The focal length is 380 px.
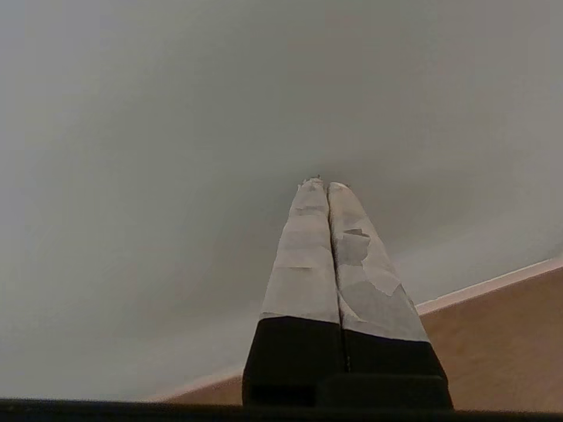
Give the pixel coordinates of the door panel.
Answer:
(146, 146)

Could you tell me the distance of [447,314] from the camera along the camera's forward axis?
0.644 m

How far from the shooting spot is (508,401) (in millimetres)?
577

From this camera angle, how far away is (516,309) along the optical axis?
2.007 ft

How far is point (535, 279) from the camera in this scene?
24.26 inches

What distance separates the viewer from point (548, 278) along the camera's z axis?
61.0cm
